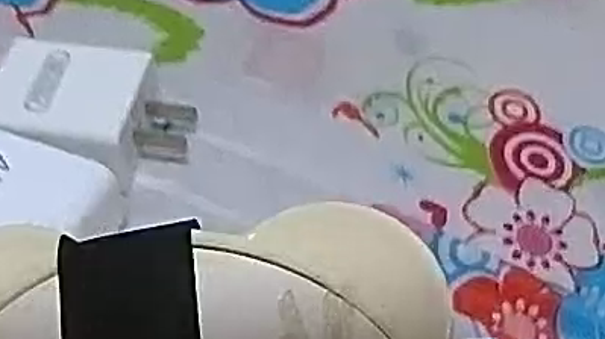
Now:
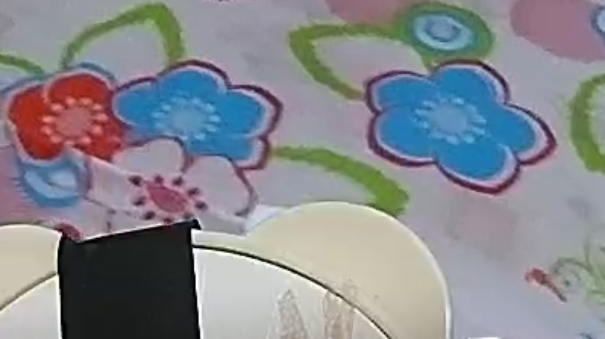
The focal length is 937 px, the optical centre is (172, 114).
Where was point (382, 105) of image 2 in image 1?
out of view
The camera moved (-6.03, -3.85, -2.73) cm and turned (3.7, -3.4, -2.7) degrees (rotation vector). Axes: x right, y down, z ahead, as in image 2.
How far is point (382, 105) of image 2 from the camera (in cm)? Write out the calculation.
Same point in image 1: out of view, so can't triangulate
Estimated depth ≈ 39.9 cm
